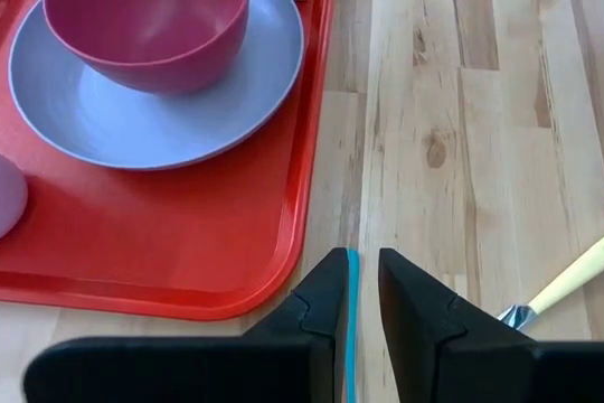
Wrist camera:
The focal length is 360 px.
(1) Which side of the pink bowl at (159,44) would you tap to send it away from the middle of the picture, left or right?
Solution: Right
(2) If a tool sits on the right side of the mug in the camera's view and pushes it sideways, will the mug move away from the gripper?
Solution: Yes
